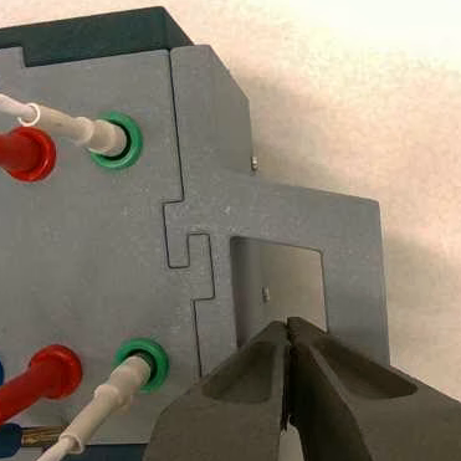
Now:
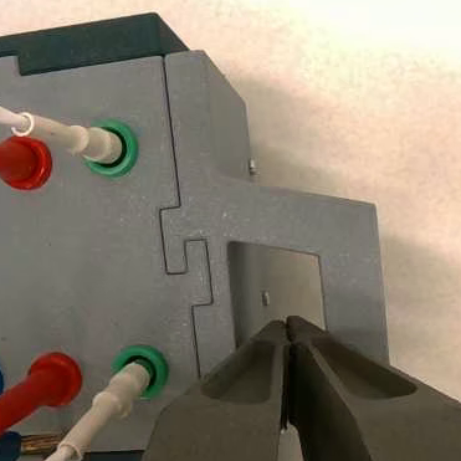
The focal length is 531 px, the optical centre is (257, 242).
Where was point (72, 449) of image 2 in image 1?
[74, 440]
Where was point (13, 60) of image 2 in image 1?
[18, 51]
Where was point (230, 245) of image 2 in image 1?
[232, 240]
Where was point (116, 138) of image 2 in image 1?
[120, 131]
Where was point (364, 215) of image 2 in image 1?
[367, 212]
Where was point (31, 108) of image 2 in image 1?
[37, 99]
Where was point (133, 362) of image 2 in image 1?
[134, 355]
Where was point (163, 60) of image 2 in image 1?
[169, 54]
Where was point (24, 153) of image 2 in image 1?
[28, 144]
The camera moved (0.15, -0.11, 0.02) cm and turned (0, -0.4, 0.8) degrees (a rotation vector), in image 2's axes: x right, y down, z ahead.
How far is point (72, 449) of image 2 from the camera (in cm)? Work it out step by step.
In image 1: (74, 440)
Lens distortion: small
Corrected for the turn = (74, 440) rotated by (0, 0.4, -0.8) degrees = (81, 442)
Parallax in x = 81 - 72 = 9 px, too small to triangulate
Estimated depth ≈ 9.4 cm
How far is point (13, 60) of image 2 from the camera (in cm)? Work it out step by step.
In image 1: (18, 51)
Lens distortion: small
Corrected for the turn = (18, 51) rotated by (0, 0.4, -0.8) degrees = (20, 55)
Parallax in x = 20 - 13 = 7 px, too small to triangulate
Estimated depth ≈ 11.4 cm
